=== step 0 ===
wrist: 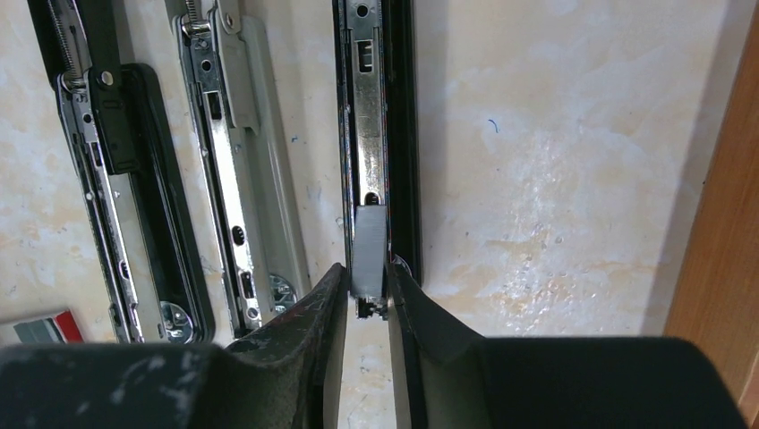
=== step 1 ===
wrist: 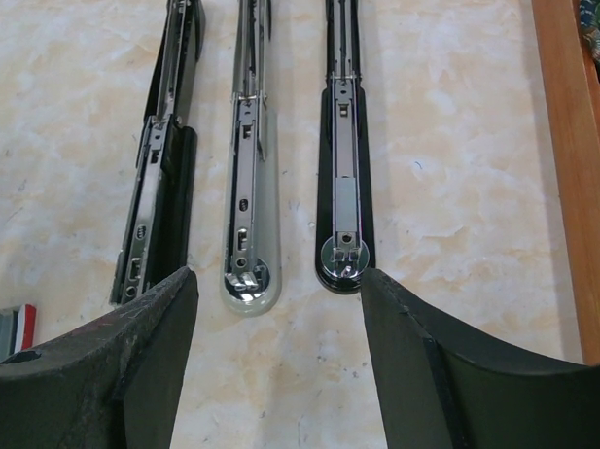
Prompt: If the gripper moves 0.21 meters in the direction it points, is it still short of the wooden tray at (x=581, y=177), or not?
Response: no

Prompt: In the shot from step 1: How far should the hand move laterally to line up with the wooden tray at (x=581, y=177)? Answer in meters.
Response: For the wooden tray at (x=581, y=177): 0.167 meters to the right.

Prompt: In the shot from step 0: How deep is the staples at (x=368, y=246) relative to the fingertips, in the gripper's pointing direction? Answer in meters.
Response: About 0.011 meters, forward only.

